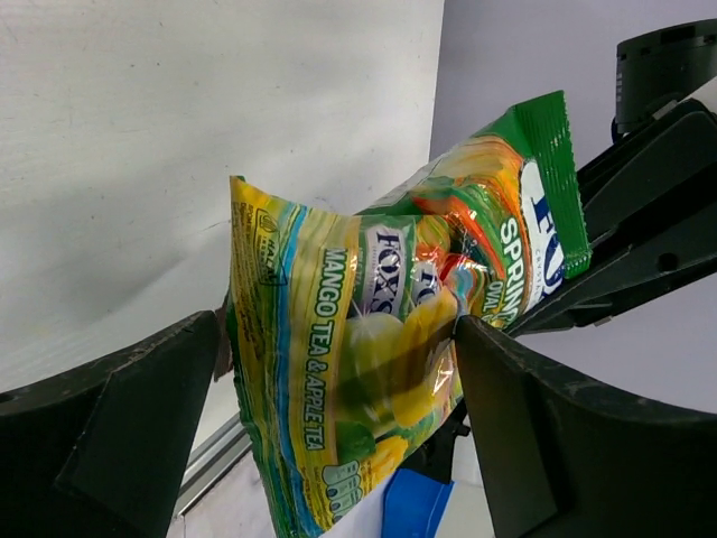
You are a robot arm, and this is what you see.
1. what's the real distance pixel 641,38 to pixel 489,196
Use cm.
17.4cm
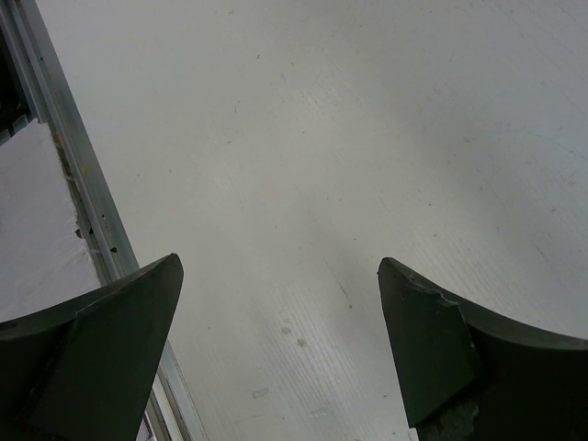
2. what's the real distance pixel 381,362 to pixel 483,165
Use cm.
16.5cm
